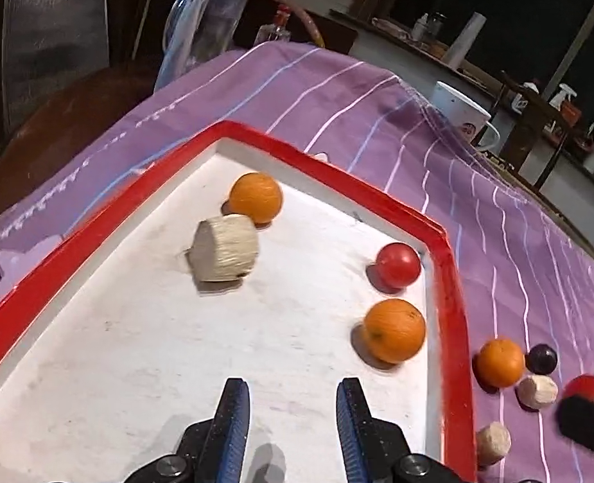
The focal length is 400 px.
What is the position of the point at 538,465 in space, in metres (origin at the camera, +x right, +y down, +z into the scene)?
(0.162, 0.143, 0.194)

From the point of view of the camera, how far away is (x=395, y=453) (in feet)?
0.257

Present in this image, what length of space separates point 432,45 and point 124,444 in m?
1.805

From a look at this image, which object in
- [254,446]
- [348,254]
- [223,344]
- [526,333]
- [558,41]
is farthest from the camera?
[558,41]

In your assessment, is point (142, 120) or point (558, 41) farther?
point (558, 41)

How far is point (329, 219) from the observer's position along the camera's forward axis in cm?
30.4

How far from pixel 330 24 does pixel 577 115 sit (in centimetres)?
117.7

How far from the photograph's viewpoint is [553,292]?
1.308ft

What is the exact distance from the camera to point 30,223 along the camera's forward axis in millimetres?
210

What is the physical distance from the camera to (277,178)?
31.6 centimetres

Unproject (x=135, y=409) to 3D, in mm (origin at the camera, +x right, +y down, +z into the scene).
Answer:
(-66, 66, 139)

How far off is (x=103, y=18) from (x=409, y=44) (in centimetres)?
127.4

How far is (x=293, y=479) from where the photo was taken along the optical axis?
5.56 inches

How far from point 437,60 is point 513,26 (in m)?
0.423

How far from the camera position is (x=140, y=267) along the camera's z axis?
0.647 feet

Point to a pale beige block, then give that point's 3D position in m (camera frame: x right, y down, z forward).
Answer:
(226, 257), at (-0.035, 0.008, 0.193)

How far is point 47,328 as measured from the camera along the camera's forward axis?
149 millimetres
